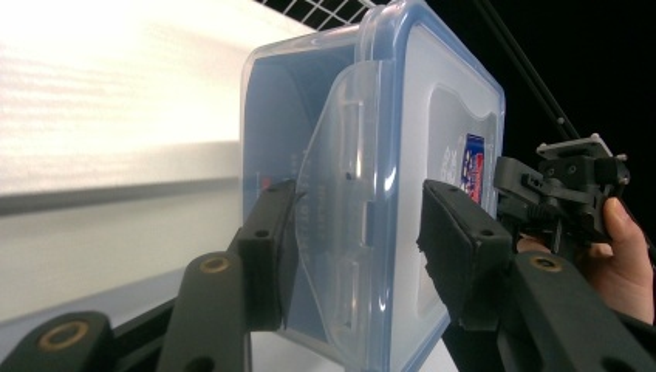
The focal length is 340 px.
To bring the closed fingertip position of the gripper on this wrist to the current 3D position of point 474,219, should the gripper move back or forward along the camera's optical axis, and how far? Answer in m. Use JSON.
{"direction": "back", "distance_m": 0.029}

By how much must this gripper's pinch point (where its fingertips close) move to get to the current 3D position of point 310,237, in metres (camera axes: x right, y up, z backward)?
(-0.016, -0.012, -0.013)

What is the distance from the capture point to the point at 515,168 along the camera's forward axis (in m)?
0.235

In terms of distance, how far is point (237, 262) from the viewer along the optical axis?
0.072m

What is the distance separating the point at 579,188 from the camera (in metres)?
0.281

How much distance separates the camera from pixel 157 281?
30.4cm

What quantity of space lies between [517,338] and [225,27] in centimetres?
57.3

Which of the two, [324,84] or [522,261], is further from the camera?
[324,84]

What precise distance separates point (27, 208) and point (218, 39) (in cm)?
35.0

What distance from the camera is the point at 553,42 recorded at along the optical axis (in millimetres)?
1007

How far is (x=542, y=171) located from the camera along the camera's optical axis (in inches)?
12.47

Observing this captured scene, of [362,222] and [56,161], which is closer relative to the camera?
[362,222]

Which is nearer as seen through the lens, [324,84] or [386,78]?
[386,78]

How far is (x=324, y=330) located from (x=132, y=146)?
0.987 ft

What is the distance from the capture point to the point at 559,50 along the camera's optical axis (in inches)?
39.42

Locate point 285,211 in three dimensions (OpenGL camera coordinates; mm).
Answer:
(-12, -7, -91)

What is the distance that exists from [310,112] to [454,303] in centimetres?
8.7

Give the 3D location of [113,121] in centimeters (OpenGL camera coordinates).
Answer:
(-21.3, 6.4, -33.2)

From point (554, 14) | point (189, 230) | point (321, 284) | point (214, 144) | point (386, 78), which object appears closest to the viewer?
point (386, 78)

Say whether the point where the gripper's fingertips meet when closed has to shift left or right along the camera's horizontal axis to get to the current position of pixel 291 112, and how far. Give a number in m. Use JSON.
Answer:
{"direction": "left", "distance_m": 0.025}

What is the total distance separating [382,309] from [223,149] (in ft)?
1.179

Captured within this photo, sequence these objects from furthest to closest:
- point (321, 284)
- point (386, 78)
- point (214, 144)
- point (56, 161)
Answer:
point (214, 144) > point (56, 161) > point (321, 284) > point (386, 78)

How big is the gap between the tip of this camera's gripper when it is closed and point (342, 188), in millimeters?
8

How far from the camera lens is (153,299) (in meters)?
0.296

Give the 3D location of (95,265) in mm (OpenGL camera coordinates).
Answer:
(-186, -63, -265)

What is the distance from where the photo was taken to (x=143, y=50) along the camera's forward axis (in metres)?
0.391

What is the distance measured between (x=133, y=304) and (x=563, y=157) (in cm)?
40.8
